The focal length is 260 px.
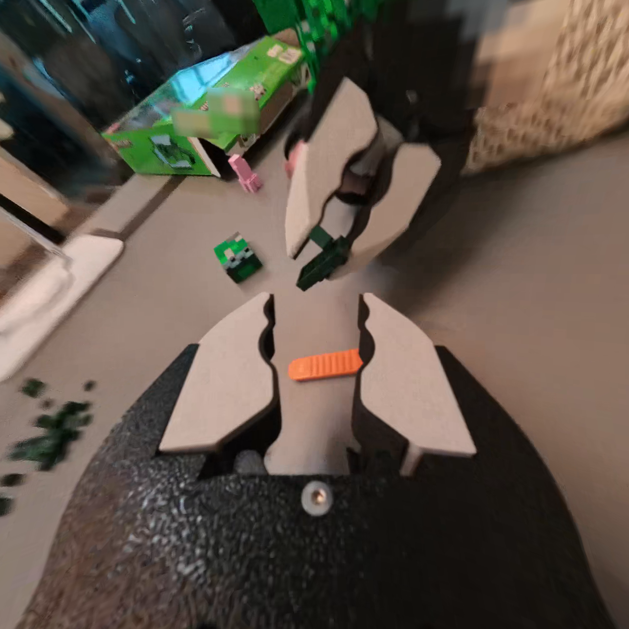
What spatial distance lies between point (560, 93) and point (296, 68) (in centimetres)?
35.8

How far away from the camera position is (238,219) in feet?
1.044

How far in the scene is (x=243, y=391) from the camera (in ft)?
0.246

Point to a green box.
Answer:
(204, 136)

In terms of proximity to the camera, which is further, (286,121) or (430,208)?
(286,121)

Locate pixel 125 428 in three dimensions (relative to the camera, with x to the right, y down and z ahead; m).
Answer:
(-0.047, 0.028, 0.065)

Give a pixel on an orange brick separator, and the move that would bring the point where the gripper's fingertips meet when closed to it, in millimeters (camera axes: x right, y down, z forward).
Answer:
[325,367], offset (6, 45, 31)

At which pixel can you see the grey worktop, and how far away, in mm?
[510,306], 160 mm

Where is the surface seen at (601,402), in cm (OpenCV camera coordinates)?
(13.6, 4.2, 12.4)

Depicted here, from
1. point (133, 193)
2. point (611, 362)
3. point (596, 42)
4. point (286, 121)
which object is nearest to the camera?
point (611, 362)

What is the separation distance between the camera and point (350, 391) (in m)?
0.168

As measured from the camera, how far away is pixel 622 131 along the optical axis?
19.2cm

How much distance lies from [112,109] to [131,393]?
3.459 metres

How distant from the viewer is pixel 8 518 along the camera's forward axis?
0.205m

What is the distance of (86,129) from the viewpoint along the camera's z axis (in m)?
2.675

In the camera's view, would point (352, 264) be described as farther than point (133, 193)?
No

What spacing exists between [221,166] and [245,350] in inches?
16.32

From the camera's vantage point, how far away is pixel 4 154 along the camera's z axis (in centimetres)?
243.5

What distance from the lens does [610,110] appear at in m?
0.177

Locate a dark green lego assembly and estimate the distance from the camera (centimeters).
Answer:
(323,263), 13.2 centimeters

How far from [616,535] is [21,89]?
4391 mm
